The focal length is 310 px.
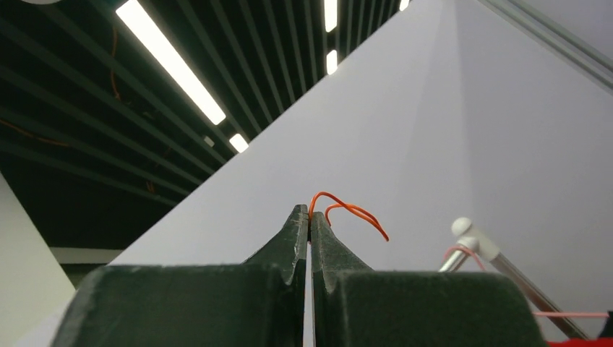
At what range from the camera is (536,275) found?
52.1 cm

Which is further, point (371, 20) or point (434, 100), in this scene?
point (371, 20)

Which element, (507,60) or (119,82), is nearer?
(507,60)

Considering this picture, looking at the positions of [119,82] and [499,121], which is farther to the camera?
[119,82]

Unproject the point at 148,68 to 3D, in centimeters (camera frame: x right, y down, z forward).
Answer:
(-90.1, -59.7, 170.5)

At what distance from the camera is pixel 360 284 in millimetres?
34

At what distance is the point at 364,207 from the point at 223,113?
202.6 centimetres

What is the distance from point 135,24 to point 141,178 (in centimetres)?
126.9

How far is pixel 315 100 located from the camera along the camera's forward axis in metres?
0.633

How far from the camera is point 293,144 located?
61.4 centimetres

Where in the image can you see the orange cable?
[349, 209]

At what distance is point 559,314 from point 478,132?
33.9 centimetres

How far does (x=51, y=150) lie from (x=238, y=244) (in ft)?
5.426

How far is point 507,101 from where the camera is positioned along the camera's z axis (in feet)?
1.965

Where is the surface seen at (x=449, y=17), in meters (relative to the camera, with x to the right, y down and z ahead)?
(0.291, -0.337, 0.655)

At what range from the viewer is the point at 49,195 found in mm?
1844

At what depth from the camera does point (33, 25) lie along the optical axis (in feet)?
3.981

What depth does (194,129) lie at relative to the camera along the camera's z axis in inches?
91.64
